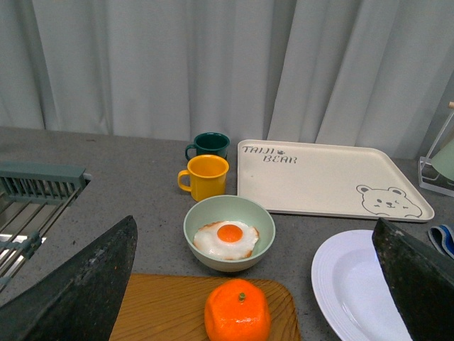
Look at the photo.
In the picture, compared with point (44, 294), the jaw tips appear higher.
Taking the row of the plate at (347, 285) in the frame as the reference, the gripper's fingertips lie above it.
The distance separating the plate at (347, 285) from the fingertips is 0.363 m.
